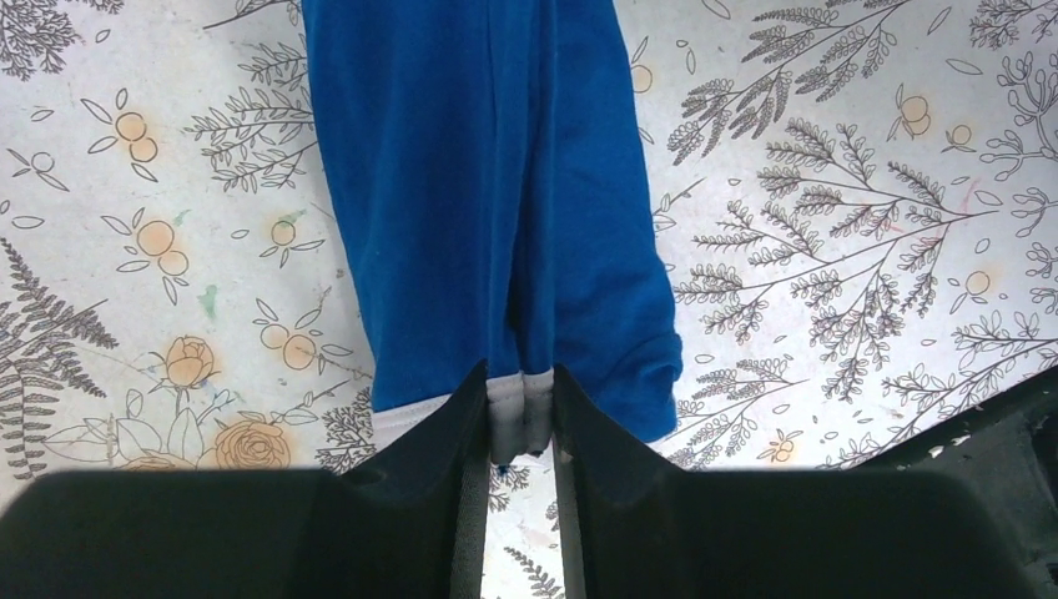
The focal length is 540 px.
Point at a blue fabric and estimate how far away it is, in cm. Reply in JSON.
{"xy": [475, 109], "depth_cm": 16.3}
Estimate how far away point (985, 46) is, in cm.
18.5
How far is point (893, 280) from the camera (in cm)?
19.6
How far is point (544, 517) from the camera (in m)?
0.20
